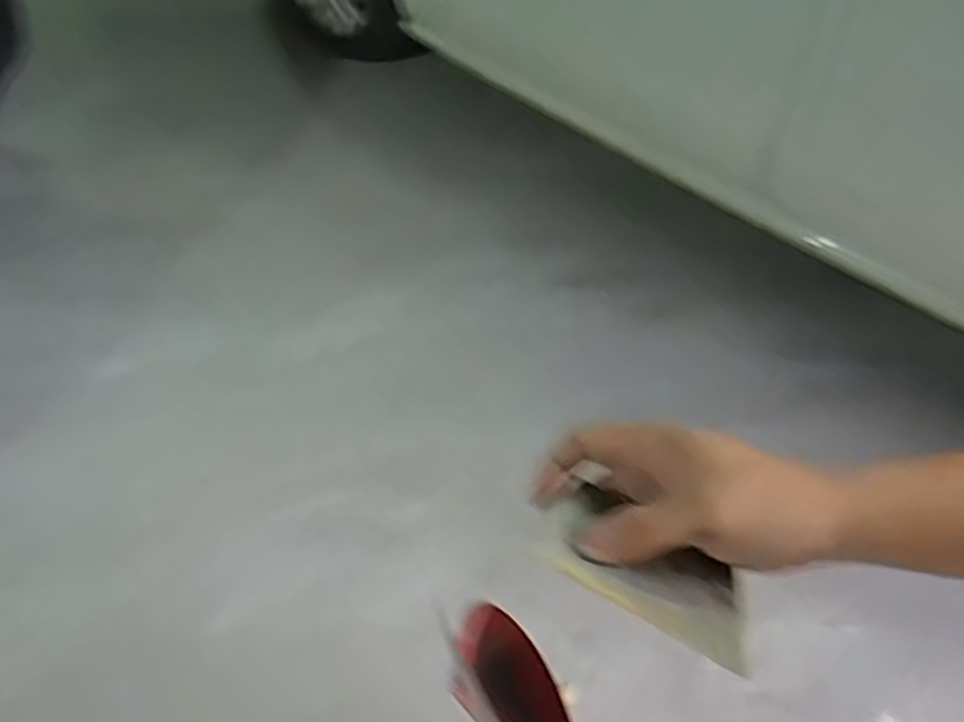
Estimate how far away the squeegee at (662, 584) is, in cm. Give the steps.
Opposite edges: (548, 511), (746, 626)
Real size ≈ 10.9 cm
Size in the image = √((746 - 548)² + (626 - 511)²) = 229 px
Focal length ≈ 790 px
Depth = focal length · real size / size in the image = 790 · 10.9 / 229 = 37.6 cm
